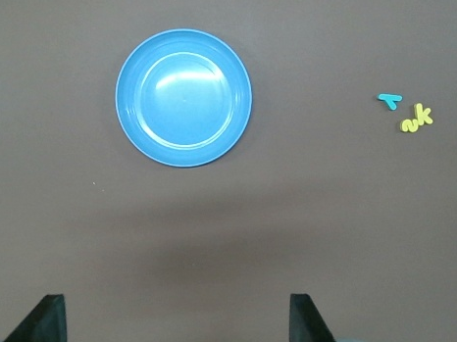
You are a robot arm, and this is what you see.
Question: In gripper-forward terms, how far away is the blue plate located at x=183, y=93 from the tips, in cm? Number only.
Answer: 41.3

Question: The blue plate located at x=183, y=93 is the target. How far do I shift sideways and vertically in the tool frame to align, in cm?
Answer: 1.9 left and 12.4 up

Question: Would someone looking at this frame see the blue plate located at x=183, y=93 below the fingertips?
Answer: no

